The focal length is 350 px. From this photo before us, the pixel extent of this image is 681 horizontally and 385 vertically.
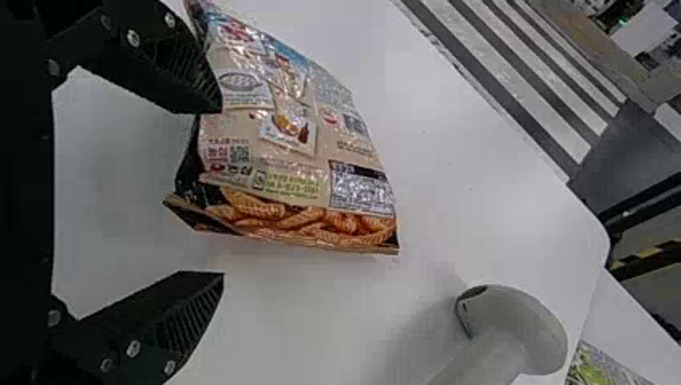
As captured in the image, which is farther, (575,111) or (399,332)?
(575,111)

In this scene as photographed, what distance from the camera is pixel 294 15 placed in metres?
0.444

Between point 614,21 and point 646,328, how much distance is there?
9.473 m

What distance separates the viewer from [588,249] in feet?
1.506

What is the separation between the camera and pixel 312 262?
25.8 centimetres

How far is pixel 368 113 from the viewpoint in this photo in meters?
0.395

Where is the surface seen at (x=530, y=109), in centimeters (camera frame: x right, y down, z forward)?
(150.8, -66.4, 283.3)

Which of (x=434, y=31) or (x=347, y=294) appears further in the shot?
(x=434, y=31)

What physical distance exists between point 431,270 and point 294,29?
32.4 cm

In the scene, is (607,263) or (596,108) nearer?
(607,263)

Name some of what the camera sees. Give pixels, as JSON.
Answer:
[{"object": "bag", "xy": [297, 137]}, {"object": "scanner", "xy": [513, 329]}]

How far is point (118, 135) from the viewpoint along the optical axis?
254 millimetres

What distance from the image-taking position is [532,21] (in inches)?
189.21

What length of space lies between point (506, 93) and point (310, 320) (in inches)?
118.10

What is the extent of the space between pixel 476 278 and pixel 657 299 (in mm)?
2238

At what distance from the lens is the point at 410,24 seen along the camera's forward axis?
0.593m

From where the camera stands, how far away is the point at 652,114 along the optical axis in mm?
5095

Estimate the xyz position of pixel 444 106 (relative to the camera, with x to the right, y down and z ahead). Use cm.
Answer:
(13.7, -11.8, 48.7)
